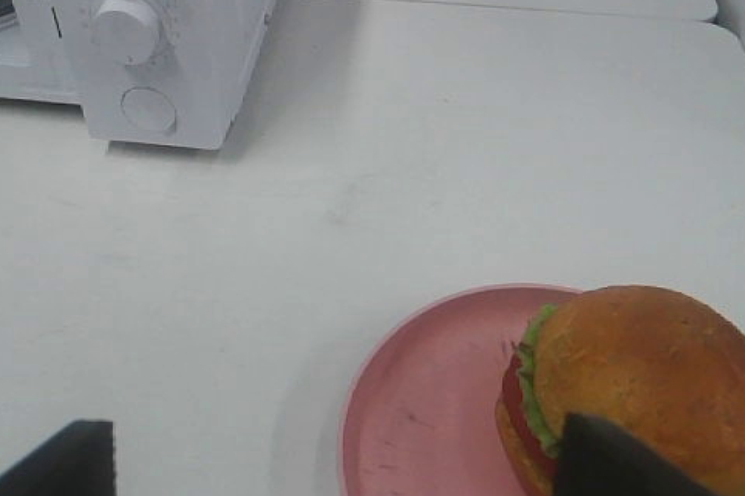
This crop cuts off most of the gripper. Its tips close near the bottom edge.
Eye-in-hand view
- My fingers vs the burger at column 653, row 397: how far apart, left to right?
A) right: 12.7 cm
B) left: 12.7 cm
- A)
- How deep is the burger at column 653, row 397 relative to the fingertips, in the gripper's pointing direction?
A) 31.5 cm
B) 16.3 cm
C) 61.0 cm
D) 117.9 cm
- B)
